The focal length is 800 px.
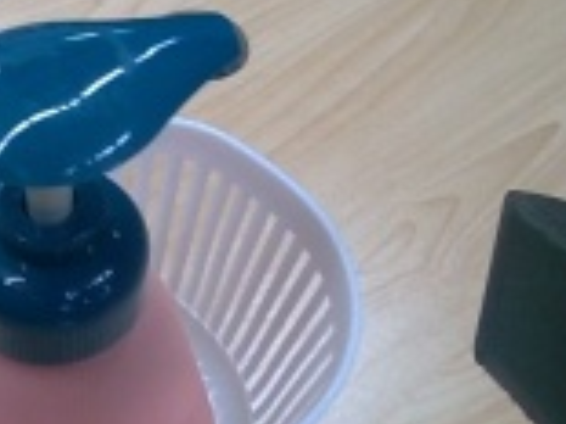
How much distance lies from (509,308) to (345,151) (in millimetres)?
254

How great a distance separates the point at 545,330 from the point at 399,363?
0.204 metres

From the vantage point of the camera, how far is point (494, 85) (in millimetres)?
398

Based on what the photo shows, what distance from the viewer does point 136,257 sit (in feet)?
0.476

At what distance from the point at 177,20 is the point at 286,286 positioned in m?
0.115

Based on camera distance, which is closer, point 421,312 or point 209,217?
point 209,217

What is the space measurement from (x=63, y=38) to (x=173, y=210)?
120 mm

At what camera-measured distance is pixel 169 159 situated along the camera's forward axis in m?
0.225

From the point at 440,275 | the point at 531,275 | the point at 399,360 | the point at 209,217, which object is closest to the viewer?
the point at 531,275

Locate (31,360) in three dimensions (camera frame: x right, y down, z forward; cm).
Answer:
(-4.7, 2.8, 14.3)

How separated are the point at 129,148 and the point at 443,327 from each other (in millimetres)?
215

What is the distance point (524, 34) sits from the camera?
16.70 inches

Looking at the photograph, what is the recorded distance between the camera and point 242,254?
0.774 feet

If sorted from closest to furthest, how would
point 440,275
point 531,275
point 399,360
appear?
point 531,275
point 399,360
point 440,275

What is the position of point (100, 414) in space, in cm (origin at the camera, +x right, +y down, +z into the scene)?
(-3.7, 4.1, 15.5)

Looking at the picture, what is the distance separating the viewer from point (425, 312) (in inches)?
12.29

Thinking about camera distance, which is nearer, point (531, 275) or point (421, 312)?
point (531, 275)

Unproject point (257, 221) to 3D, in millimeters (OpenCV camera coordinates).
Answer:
(-8, 3, 227)

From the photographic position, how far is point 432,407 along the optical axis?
0.289 metres

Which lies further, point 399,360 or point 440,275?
point 440,275

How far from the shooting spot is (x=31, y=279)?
13.5 cm

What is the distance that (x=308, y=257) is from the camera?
0.215 metres
